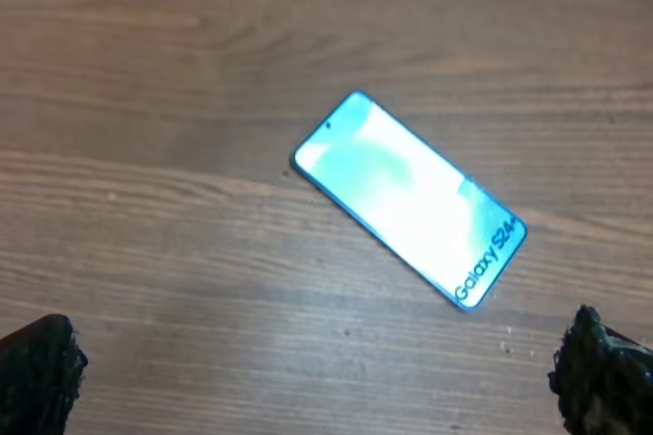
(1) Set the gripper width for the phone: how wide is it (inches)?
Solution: about 2.9 inches
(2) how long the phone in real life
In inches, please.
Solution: about 6.2 inches
